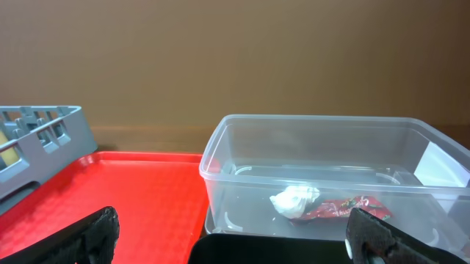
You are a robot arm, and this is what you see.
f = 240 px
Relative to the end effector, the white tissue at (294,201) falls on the right.
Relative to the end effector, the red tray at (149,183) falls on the left.
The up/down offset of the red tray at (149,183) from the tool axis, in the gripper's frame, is 19.0 cm down.
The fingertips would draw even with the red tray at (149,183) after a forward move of 27.4 cm.
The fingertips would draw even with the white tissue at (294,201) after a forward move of 15.4 cm.
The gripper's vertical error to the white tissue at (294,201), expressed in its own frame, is 12.5 cm down.
